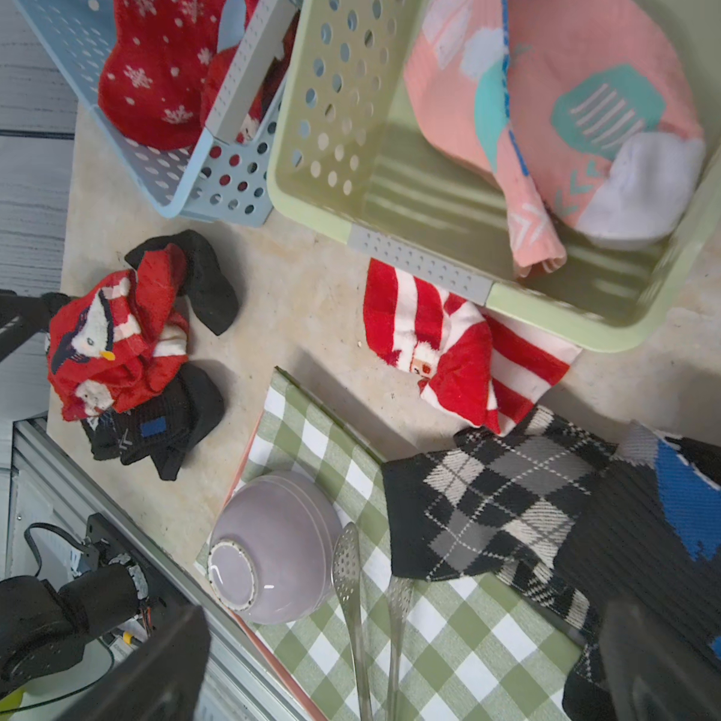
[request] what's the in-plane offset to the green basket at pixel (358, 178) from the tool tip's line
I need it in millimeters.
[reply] left: 36; up: 81
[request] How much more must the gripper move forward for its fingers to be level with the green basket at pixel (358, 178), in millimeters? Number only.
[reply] 232
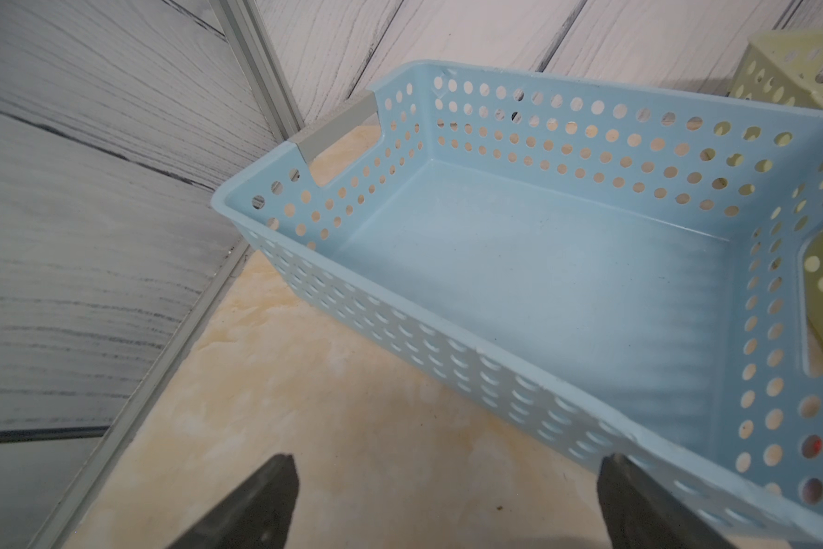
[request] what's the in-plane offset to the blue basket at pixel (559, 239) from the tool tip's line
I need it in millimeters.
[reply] right: 94; up: 9
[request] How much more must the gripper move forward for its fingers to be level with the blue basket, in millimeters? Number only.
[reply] 169
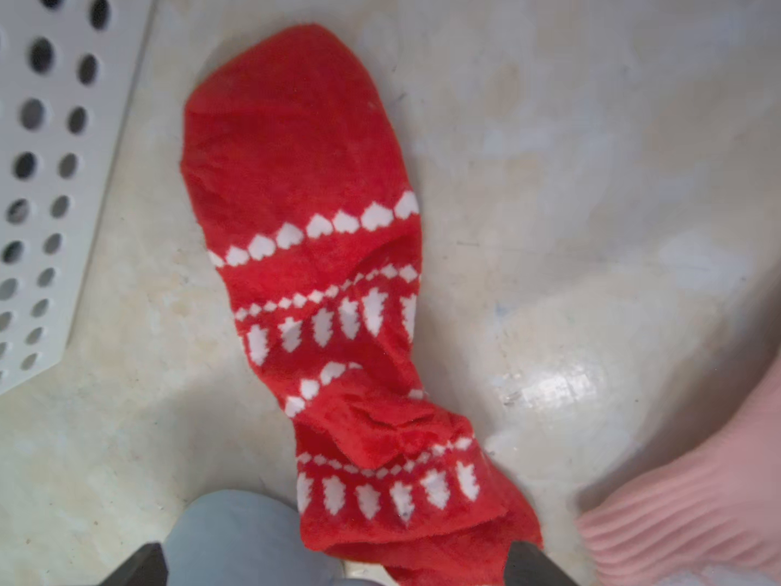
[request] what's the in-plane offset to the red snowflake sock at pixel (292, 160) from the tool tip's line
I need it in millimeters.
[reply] left: 17; up: 83
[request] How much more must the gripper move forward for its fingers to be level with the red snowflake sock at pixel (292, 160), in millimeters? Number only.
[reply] 73
